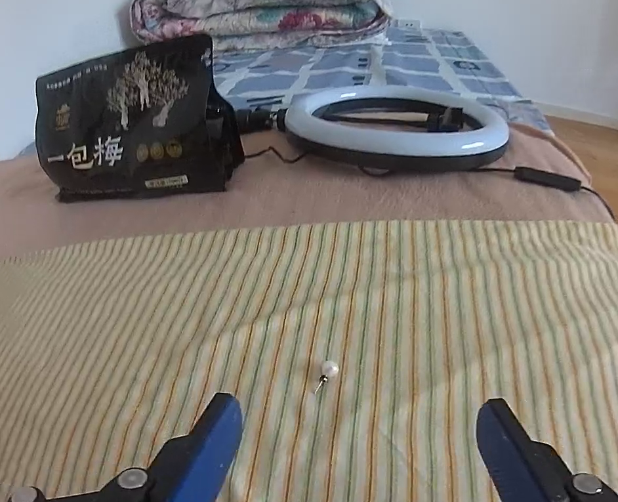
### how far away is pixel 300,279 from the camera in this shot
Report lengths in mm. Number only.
262

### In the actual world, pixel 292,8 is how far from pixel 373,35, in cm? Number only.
22.9

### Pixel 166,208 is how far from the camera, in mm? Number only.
365

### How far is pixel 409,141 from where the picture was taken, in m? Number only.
0.345

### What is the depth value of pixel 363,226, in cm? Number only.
29.9

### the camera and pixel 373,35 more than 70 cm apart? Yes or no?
yes

